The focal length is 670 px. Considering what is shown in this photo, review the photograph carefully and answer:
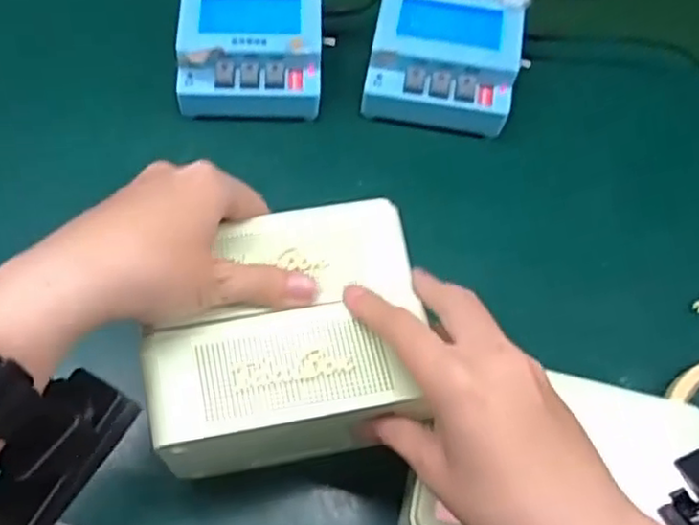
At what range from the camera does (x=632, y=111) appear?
0.521 meters

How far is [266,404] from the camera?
0.299 m

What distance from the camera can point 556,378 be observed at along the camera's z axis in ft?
1.230

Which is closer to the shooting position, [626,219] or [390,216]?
[390,216]

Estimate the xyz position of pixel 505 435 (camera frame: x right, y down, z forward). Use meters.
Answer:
(0.059, 0.067, 0.261)

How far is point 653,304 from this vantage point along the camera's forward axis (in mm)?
461

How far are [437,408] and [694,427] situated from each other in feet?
0.549

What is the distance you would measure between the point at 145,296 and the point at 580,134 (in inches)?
14.52

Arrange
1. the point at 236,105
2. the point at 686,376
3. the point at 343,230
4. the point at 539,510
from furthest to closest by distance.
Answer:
the point at 236,105, the point at 686,376, the point at 343,230, the point at 539,510

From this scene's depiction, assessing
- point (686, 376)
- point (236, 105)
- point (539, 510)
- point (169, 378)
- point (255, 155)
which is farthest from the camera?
point (255, 155)

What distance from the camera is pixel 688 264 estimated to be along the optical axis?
1.569 ft

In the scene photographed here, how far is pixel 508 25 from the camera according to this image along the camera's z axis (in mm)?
506

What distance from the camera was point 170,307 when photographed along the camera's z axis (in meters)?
0.281

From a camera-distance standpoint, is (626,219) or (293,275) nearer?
(293,275)

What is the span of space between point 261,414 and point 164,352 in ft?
0.178

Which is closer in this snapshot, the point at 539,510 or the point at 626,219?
the point at 539,510

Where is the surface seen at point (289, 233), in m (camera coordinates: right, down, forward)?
(-0.030, -0.014, 0.336)

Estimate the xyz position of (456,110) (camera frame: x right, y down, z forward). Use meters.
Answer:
(0.073, -0.105, 0.492)

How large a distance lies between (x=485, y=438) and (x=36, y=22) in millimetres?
593

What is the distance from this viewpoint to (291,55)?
0.478 meters

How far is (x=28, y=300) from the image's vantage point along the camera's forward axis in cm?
23.3

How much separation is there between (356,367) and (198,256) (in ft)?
0.289

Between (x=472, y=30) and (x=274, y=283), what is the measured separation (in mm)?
285
